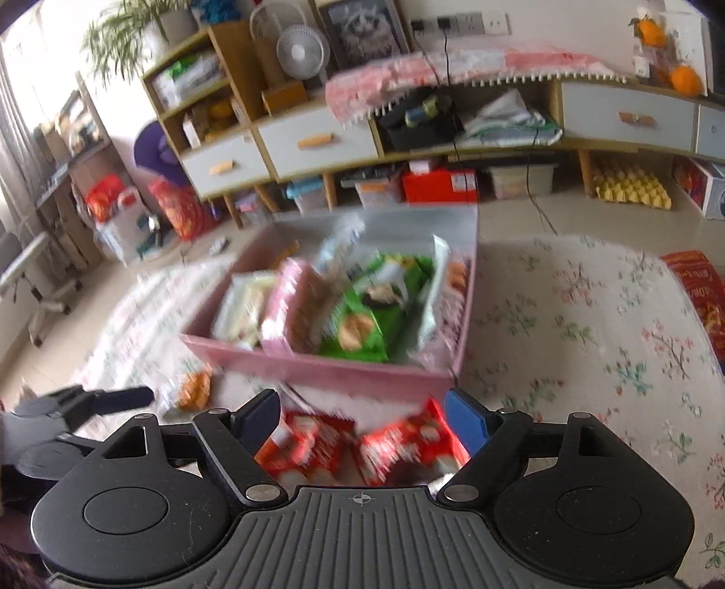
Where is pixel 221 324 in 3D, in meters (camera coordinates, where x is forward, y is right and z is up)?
(0.297, -0.133, -0.011)

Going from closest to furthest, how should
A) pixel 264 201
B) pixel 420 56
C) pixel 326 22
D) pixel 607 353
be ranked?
pixel 607 353 < pixel 420 56 < pixel 326 22 < pixel 264 201

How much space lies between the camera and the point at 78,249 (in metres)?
1.74

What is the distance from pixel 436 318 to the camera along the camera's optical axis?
232mm

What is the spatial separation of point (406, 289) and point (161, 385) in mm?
270

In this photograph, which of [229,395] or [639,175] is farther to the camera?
[639,175]

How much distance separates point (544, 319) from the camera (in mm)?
247

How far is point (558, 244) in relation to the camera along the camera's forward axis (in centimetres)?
30.0

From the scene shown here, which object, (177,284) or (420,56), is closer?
(177,284)

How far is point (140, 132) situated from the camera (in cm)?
102.1

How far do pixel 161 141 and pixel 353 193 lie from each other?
841 millimetres

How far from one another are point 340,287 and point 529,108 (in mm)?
889

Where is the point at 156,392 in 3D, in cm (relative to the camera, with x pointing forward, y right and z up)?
(30.6, -22.2, -8.5)

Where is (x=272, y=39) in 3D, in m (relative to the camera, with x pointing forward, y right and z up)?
(0.821, -0.303, 0.907)

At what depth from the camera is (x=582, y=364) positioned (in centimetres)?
20.8

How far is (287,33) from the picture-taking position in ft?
2.52

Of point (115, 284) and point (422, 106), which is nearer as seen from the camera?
point (422, 106)

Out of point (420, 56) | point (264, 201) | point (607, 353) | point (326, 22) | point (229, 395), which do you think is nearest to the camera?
point (607, 353)

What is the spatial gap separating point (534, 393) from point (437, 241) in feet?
0.52

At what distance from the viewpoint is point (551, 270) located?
0.916 ft

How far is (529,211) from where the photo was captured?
2.858 ft

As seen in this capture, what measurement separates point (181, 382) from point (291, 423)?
0.15 m

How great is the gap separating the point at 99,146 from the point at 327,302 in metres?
2.04
